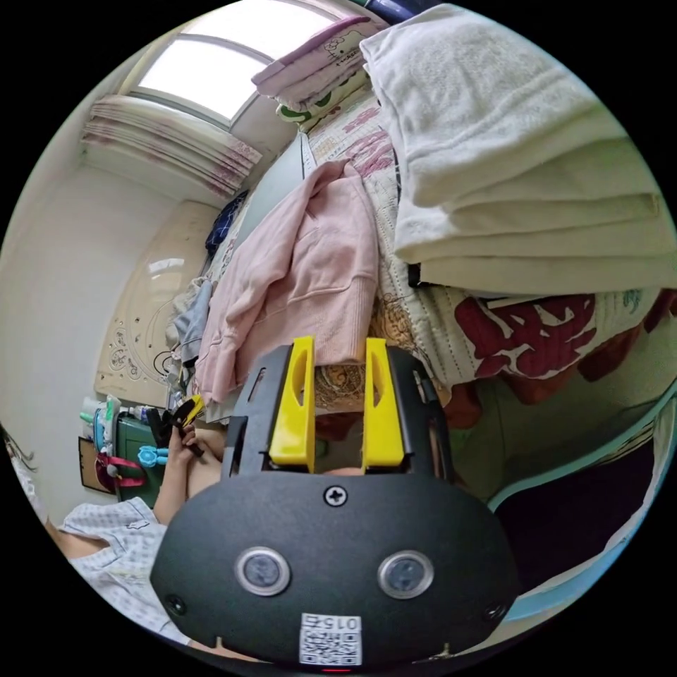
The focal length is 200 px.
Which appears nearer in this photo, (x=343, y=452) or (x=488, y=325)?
(x=488, y=325)

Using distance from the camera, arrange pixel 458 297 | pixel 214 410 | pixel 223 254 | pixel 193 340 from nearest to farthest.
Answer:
pixel 458 297 < pixel 214 410 < pixel 193 340 < pixel 223 254

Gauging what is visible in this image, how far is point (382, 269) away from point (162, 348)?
238.8 cm

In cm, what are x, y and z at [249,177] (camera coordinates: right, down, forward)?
(-126.4, -239.6, 209.5)

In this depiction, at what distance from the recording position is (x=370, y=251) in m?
0.278

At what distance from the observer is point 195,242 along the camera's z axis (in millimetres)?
2203

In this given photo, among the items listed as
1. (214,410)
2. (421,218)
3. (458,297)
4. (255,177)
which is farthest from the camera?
(255,177)

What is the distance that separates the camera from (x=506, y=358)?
19.5 cm

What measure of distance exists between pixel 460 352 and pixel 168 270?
9.822ft

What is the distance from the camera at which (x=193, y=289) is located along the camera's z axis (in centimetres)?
149.8

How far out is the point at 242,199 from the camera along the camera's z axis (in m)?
2.204

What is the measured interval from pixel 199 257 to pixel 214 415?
2623mm

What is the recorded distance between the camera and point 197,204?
7.631ft

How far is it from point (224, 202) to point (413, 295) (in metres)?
3.648

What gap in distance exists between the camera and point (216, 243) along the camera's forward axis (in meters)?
2.055

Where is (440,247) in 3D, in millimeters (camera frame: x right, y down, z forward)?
(91, -87, 152)

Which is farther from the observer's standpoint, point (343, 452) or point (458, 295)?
point (343, 452)

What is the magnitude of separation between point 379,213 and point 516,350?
0.308 meters

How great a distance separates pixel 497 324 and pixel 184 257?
3.146 meters

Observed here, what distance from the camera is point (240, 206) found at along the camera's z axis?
7.049 feet

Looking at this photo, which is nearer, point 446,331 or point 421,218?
point 421,218

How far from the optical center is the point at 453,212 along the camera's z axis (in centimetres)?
12.7

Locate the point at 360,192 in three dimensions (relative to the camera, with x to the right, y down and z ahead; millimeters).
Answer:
(45, -313, 341)
